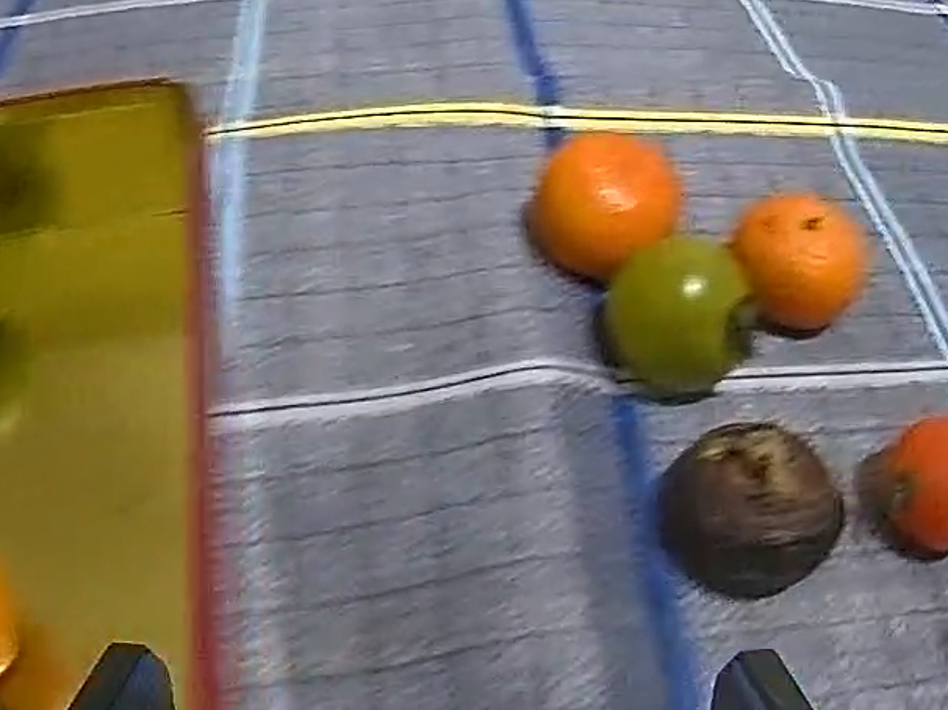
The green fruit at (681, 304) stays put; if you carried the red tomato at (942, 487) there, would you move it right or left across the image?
left
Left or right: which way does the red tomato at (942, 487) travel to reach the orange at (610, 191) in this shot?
left
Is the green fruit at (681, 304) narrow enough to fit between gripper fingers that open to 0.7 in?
no
